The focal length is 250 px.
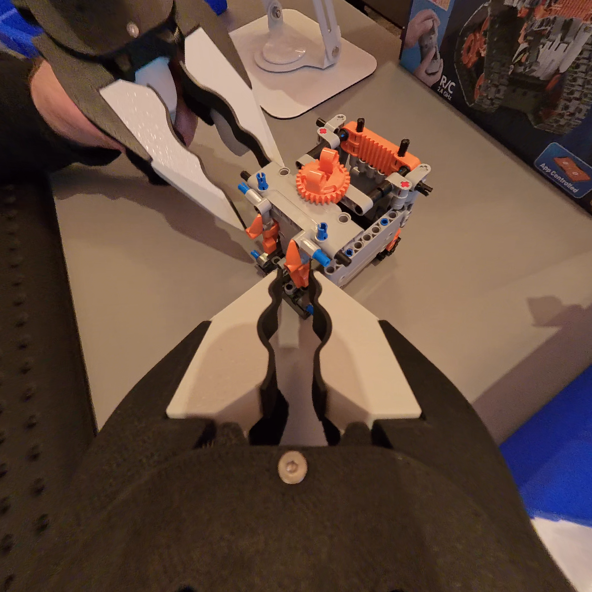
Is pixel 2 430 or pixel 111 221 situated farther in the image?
pixel 111 221

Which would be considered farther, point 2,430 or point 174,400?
point 2,430

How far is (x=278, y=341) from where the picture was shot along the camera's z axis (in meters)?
0.208

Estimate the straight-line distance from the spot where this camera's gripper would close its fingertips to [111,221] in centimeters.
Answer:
24.3

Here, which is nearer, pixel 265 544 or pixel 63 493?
pixel 265 544

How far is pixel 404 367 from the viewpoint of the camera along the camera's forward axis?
0.248ft

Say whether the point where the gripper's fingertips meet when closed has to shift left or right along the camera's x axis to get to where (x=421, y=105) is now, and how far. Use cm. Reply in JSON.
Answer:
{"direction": "right", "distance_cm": 15.0}

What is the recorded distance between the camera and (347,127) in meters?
0.158

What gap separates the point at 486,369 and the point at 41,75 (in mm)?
391

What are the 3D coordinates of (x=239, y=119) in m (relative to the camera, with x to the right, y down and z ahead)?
(-0.037, -0.114, 0.160)

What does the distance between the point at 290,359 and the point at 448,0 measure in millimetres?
377

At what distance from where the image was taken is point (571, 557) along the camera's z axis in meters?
0.098

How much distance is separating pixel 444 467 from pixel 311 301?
0.084m

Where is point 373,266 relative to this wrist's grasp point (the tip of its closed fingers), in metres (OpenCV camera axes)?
(0.071, -0.012, 0.074)

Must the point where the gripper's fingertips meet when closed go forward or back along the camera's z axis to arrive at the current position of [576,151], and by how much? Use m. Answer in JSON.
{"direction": "forward", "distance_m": 0.060}

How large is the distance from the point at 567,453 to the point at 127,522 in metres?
0.179

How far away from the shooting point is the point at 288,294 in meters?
0.198

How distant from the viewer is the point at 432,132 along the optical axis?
0.281 metres

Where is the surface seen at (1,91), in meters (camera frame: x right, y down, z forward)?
(-0.243, -0.169, 0.205)

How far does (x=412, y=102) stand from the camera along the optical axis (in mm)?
301

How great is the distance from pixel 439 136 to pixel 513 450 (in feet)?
0.986

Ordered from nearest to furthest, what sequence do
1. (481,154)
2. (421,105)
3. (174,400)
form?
(174,400) → (481,154) → (421,105)

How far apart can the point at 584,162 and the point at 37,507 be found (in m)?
0.485

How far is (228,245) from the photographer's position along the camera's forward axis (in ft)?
0.812

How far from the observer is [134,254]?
0.828 feet

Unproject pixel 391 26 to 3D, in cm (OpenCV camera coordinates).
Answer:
(14.2, -40.2, 37.0)

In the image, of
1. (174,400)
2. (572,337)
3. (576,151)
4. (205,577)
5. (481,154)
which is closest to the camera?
(205,577)
